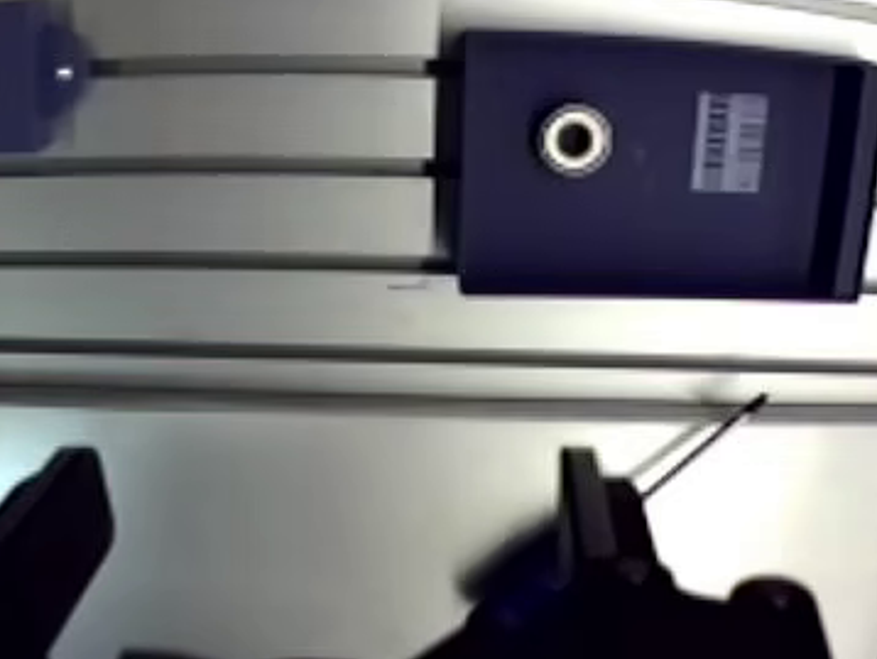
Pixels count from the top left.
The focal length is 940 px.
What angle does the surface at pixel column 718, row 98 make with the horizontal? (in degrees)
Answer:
about 1°
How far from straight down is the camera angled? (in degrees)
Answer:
about 21°
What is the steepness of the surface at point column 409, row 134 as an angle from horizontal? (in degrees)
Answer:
about 0°
